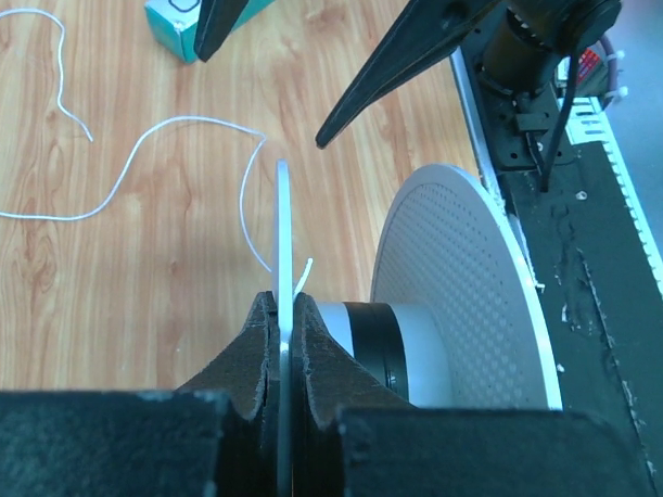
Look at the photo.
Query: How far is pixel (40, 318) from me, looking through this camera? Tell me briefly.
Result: Pixel (40, 318) has a depth from the camera of 329 millimetres.
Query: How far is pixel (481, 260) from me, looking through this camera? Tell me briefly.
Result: Pixel (481, 260) has a depth from the camera of 148 millimetres.
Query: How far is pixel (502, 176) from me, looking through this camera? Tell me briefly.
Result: Pixel (502, 176) has a depth from the camera of 421 millimetres.
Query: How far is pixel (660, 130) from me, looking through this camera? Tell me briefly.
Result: Pixel (660, 130) has a depth from the camera of 454 millimetres.
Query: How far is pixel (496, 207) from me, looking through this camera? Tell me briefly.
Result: Pixel (496, 207) has a depth from the camera of 145 millimetres.
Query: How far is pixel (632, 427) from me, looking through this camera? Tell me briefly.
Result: Pixel (632, 427) has a depth from the camera of 351 millimetres.
